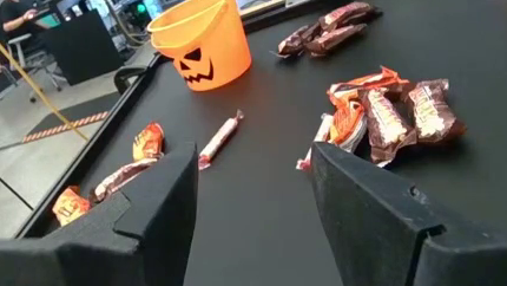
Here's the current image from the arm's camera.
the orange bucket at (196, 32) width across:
122 mm
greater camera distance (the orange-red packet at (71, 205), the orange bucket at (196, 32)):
the orange bucket
